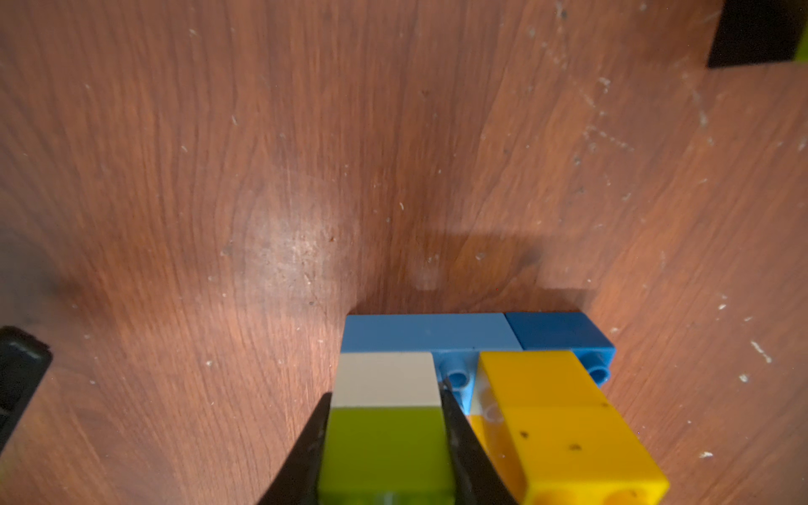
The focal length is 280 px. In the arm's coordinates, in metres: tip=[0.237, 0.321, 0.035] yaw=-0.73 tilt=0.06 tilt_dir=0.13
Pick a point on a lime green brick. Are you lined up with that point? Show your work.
Lime green brick: at (385, 451)
Where the gripper would land: (395, 350)
Offset right in the picture ≈ -0.003 m
Offset up in the picture ≈ 0.014 m, ignoring height (the point only appears below the landing spot because of the viewpoint)
Picture right, in the arm's axes = (cos(yaw), sin(yaw)) = (cos(-0.73), sin(-0.73)) = (0.745, -0.667)
Picture up, in the arm's axes = (-sin(yaw), cos(yaw)) = (0.667, 0.745)
Move = offset right × picture right + offset up × picture up = -0.003 × (0.745, -0.667) + 0.014 × (0.667, 0.745) = (0.007, 0.012) m
Goal = tip + move = (0.237, 0.321) + (0.007, 0.012) = (0.244, 0.333) m
Length of the move = √(0.007² + 0.012²) = 0.014 m
Lined up (within 0.02 m)? 0.014 < 0.02, so yes
